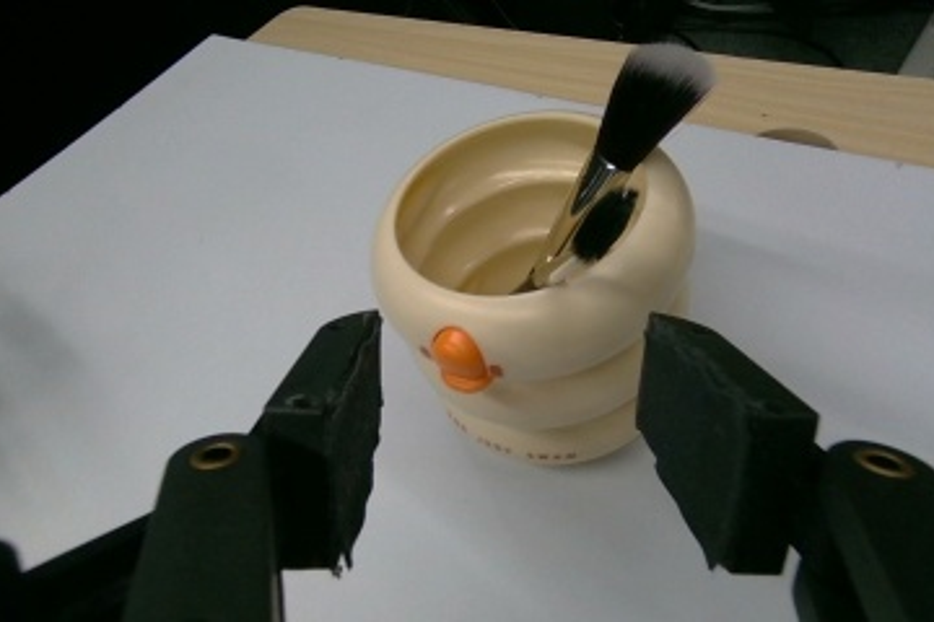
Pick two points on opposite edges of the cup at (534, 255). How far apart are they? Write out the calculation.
True span ≈ 11.8 cm
Endpoints: (467, 430), (588, 118)
Span in pixels = √((588 − 467)² + (430 − 118)²) = 335 px
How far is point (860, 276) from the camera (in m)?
0.23
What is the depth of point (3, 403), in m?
0.34
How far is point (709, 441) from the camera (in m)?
0.08
